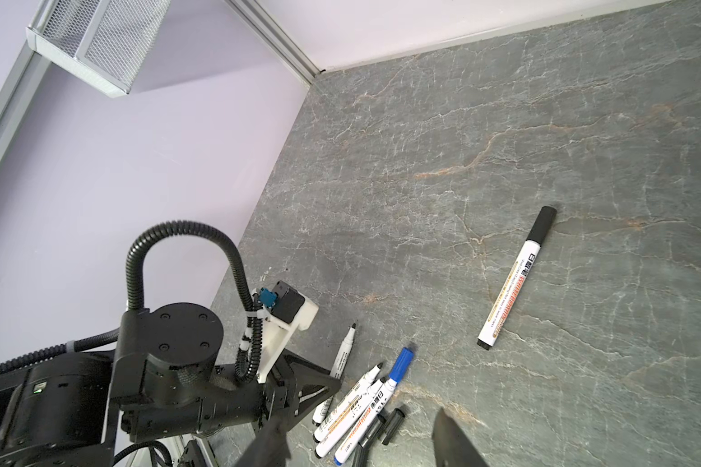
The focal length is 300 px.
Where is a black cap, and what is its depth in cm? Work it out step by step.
Position in the image: (540, 230)
Edges: (534, 241), (550, 206)
Span in pixels = √((550 − 534)² + (241 − 206)²) = 38 px
Real span ≈ 3.4 cm
Distance = focal length × real span ÷ span in pixels = 300 × 3.4 ÷ 38 = 26.8 cm
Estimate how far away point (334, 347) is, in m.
0.41
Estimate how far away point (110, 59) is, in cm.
39.6
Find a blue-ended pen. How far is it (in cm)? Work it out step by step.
Position in the image: (404, 358)
Edges: (336, 464), (411, 351)
Span in pixels = √((411 − 336)² + (464 − 351)²) = 136 px
Real span ≈ 14.6 cm
Distance = focal length × real span ÷ span in pixels = 300 × 14.6 ÷ 136 = 32.2 cm
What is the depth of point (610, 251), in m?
0.25
